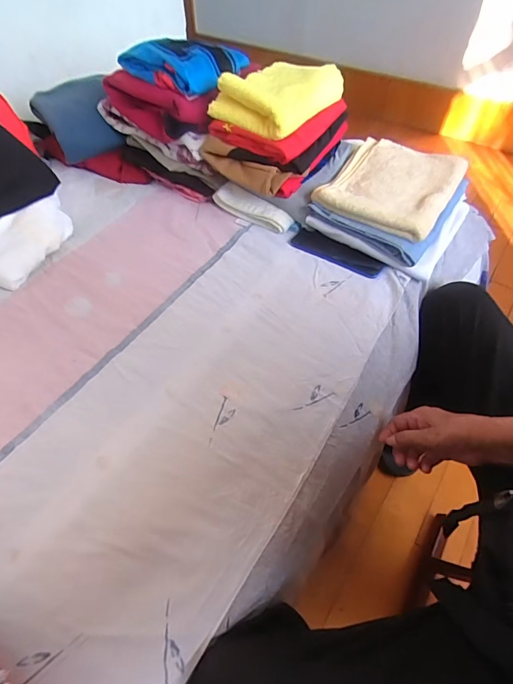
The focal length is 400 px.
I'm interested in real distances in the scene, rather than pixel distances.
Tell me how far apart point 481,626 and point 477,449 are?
18.5 centimetres

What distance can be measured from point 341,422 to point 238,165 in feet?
1.556

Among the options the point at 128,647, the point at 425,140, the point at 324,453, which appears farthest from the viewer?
the point at 425,140

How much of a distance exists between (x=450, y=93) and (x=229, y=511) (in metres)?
2.129

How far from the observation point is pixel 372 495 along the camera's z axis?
91.6 cm

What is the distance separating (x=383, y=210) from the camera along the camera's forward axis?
0.643 m

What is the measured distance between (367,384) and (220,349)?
21.2 centimetres

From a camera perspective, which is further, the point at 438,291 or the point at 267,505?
the point at 438,291

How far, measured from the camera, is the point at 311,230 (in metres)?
0.704

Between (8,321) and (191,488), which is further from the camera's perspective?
(8,321)

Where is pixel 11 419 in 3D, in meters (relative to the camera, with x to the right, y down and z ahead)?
(-0.305, 0.096, 0.496)

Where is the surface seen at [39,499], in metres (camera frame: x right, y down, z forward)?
(-0.236, 0.172, 0.433)

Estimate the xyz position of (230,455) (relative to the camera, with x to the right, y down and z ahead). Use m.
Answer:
(-0.031, 0.133, 0.467)

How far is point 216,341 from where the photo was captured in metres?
0.569

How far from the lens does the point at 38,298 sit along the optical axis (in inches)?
24.84

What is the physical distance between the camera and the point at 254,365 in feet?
1.766

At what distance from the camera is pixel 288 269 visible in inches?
25.75

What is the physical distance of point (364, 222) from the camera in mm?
648

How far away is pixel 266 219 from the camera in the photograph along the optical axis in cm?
71.6

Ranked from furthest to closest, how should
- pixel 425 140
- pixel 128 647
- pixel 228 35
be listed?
pixel 228 35 → pixel 425 140 → pixel 128 647

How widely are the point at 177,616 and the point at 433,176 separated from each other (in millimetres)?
751

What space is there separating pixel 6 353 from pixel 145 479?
28.1 cm

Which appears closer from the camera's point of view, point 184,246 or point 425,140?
point 184,246
